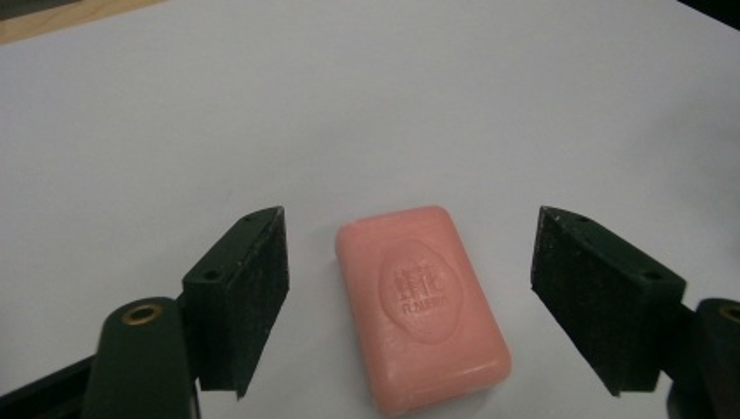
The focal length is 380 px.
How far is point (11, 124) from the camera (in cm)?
21.8
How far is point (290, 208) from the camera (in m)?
0.20
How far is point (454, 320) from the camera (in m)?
0.14
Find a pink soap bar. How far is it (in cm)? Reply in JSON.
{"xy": [435, 353], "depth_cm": 13.6}
